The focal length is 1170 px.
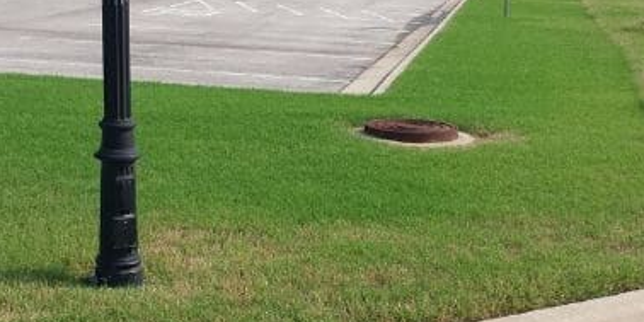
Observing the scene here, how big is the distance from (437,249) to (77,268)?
1817mm

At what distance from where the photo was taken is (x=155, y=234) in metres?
6.14

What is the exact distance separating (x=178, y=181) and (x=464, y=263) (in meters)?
2.23

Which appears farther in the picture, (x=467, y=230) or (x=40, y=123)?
(x=40, y=123)

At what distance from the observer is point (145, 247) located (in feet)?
19.3

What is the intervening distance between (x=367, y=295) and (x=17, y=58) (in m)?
9.74

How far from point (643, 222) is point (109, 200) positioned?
10.4 feet

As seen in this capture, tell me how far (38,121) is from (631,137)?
462 centimetres

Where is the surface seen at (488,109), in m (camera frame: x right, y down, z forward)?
(1.44, -0.45, 10.39)

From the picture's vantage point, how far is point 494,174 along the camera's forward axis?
779cm

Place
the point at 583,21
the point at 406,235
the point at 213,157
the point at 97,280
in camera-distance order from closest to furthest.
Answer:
the point at 97,280, the point at 406,235, the point at 213,157, the point at 583,21

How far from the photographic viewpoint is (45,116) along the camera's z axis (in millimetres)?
9360

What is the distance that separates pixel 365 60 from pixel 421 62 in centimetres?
129

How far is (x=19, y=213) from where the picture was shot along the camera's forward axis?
6.39 metres

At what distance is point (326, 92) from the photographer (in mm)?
11688

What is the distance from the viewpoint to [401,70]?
1379 centimetres

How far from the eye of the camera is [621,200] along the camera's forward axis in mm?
7255

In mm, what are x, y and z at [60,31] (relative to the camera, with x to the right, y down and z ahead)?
(-3974, -1971, 17458)

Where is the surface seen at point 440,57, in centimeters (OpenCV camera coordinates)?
(146, -129, 1468)

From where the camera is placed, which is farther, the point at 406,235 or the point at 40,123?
the point at 40,123

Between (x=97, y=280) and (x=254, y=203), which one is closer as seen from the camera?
(x=97, y=280)

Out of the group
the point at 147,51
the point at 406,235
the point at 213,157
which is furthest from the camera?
the point at 147,51

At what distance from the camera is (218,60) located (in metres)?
14.6
